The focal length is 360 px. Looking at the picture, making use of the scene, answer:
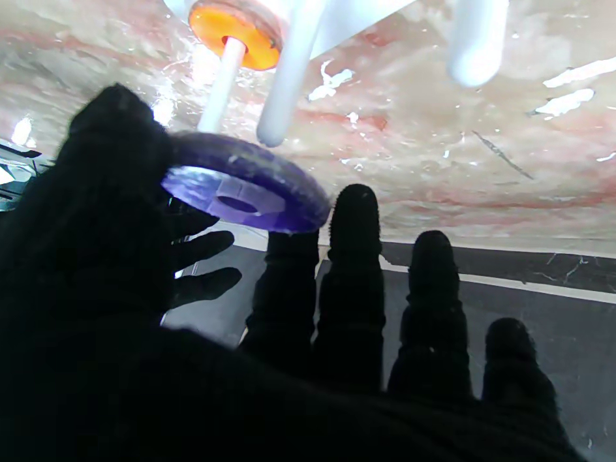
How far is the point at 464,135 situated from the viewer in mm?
275

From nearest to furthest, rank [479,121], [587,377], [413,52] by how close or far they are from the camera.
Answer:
[413,52] < [479,121] < [587,377]

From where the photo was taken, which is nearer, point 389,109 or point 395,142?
point 389,109

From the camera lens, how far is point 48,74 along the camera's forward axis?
13.57 inches

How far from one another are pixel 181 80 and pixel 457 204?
0.326 meters

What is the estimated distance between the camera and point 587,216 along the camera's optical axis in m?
0.368

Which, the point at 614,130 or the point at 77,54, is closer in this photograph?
the point at 614,130

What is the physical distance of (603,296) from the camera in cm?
41.5

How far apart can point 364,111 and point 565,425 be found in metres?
0.418

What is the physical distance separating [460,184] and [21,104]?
520mm

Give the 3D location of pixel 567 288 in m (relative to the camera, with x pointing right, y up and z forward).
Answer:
(0.343, -0.076, 0.449)

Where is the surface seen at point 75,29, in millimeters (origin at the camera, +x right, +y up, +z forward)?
(-167, 145, 262)

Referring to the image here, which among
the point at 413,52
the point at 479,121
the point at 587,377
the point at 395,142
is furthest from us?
the point at 587,377

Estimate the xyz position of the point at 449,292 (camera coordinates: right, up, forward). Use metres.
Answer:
(0.055, -0.023, 0.134)

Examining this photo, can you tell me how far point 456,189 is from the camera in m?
0.382

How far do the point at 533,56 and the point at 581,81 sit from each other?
36mm

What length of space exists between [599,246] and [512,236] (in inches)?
3.85

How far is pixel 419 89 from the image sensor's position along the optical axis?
9.24 inches

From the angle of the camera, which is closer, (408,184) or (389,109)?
(389,109)

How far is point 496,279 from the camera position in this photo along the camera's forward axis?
0.526 meters

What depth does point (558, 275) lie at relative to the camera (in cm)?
46.1

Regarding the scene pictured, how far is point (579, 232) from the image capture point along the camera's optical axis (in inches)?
16.20

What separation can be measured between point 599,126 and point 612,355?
0.307 metres
